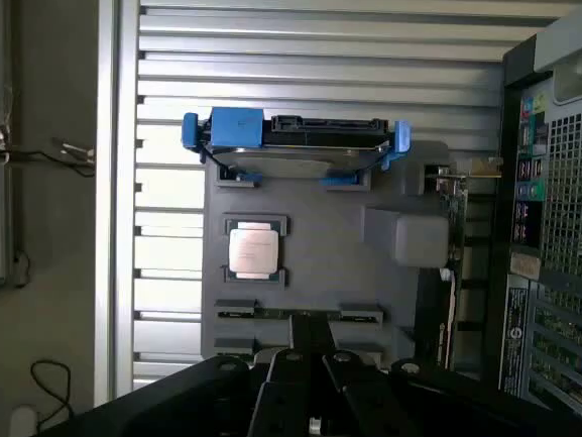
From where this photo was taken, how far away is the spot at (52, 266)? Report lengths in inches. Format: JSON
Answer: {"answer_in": 48.2}
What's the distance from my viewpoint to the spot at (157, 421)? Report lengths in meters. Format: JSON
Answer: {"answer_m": 0.085}
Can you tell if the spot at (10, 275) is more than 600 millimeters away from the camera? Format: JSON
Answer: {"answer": true}
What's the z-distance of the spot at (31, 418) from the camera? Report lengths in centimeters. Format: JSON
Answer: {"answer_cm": 124.7}
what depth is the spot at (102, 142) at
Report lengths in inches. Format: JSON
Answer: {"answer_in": 14.1}
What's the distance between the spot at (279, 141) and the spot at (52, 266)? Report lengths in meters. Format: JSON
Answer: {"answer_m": 1.280}
